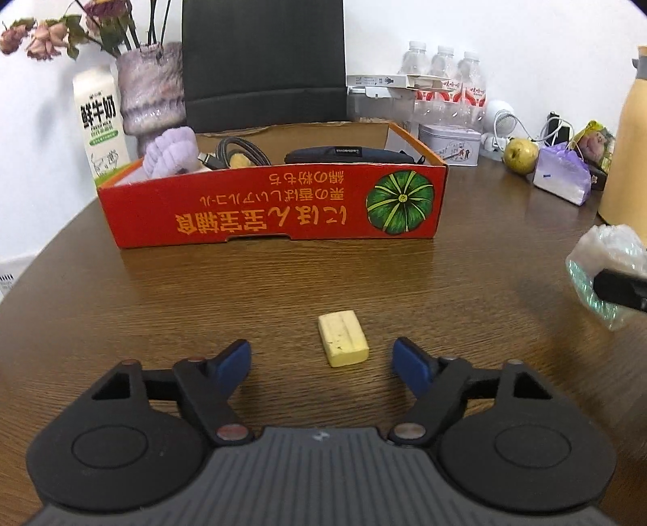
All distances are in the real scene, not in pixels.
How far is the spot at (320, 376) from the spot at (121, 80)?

roughly 20.2 in

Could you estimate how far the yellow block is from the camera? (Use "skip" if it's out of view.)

roughly 6.3 in

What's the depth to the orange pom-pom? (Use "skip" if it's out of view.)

skip

